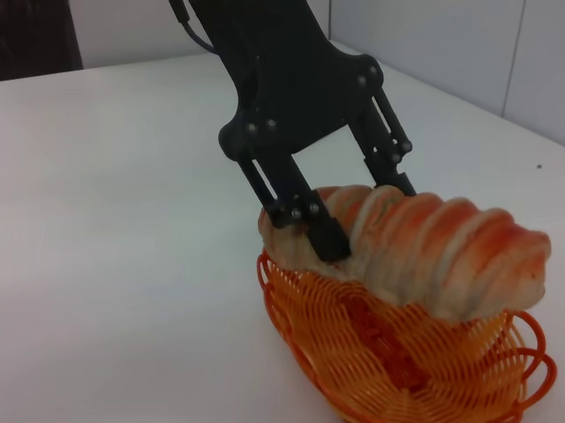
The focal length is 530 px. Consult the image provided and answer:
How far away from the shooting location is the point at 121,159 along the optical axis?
20.78 inches

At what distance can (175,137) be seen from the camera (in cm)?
57.6

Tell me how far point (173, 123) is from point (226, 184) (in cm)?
17.1

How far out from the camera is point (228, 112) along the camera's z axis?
0.64 meters

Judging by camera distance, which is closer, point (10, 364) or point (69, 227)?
point (10, 364)

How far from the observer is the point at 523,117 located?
0.58 m

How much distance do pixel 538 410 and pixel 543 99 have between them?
0.38 meters

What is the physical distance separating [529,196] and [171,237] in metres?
0.29

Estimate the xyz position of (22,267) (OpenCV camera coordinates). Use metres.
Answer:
(-0.185, 0.038, 0.376)

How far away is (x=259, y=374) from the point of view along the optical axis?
28.7 cm

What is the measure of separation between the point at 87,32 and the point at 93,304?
58.8cm

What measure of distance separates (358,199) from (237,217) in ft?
0.66

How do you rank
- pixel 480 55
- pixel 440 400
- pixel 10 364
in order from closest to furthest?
1. pixel 440 400
2. pixel 10 364
3. pixel 480 55

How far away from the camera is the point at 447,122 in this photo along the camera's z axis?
1.951ft

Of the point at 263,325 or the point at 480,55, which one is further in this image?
the point at 480,55

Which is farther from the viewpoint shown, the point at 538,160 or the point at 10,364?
the point at 538,160

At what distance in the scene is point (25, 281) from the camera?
36.2 centimetres

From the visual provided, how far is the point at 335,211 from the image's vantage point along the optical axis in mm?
240

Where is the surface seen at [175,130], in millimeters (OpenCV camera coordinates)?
(-125, -91, 592)

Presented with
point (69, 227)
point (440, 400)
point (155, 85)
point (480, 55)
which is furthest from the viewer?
point (155, 85)

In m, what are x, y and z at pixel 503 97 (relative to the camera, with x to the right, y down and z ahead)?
(0.239, -0.129, 0.600)

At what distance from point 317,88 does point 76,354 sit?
20.3 cm

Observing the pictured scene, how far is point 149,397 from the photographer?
0.907 ft
